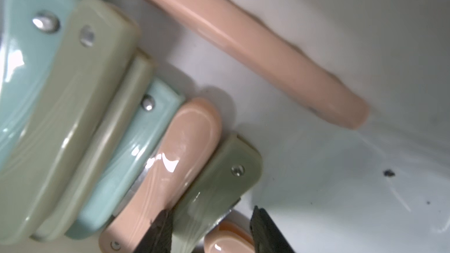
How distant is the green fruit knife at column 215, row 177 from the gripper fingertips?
2.0 cm

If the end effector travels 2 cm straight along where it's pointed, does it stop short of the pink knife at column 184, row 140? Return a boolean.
false

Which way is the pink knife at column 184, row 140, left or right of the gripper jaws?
left

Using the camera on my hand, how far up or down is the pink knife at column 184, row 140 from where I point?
3.7 cm up

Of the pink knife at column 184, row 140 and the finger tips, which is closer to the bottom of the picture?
the finger tips

